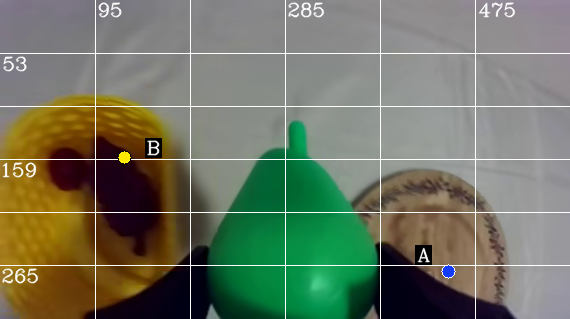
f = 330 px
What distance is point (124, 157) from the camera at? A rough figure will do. 0.36 m
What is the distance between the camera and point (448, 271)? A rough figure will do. 0.41 m
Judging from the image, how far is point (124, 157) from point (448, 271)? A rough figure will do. 0.45 m
